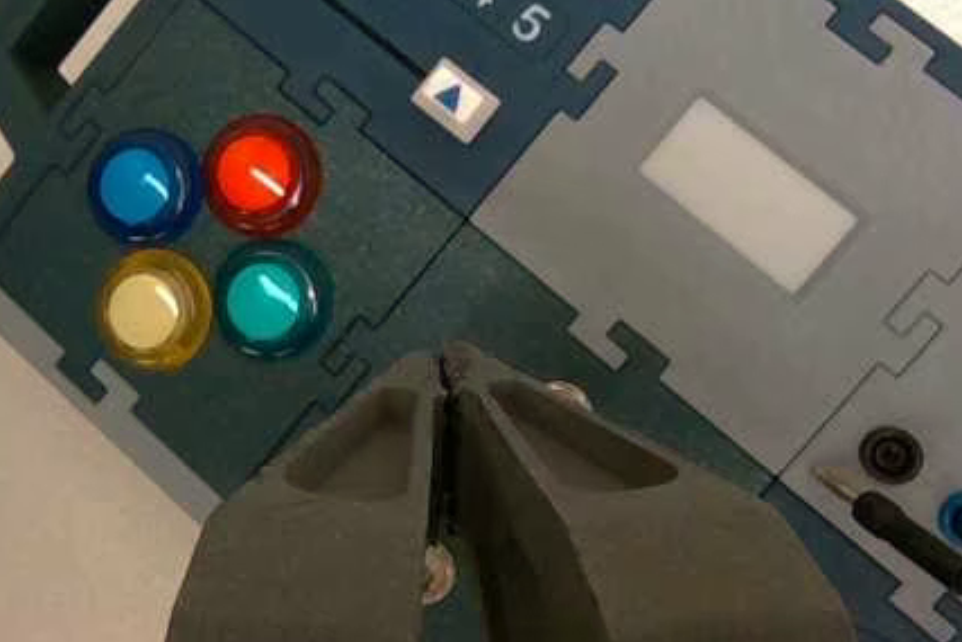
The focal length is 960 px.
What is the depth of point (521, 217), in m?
0.250
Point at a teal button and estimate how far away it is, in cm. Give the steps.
Pixel: (269, 300)
Edges: (218, 306), (332, 293)
Span in pixels = sqrt((332 - 218)^2 + (306 - 293)^2) = 115 px
True span: about 3.0 cm
Depth = focal length * true span / span in pixels = 960 * 3.0 / 115 = 25.0 cm
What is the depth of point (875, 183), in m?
0.236
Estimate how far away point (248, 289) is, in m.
0.252
